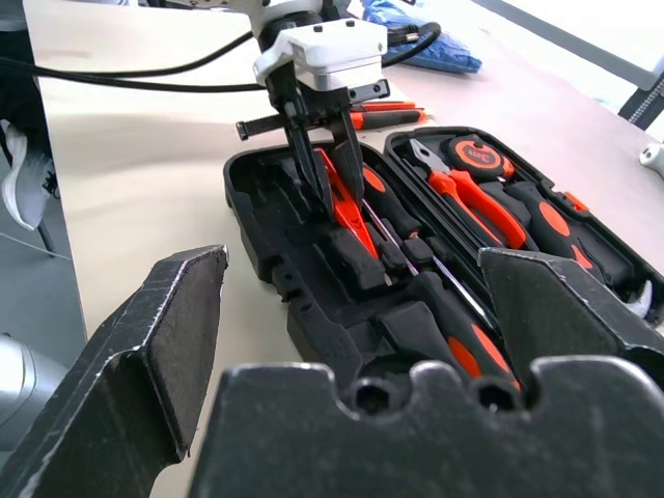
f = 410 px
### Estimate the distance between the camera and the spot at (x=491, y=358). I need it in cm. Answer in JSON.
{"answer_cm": 22.9}

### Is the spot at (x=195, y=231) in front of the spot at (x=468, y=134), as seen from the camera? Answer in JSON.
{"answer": true}

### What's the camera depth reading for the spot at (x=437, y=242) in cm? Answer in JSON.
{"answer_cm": 29.2}

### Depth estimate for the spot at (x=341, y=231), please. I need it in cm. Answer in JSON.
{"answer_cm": 28.1}

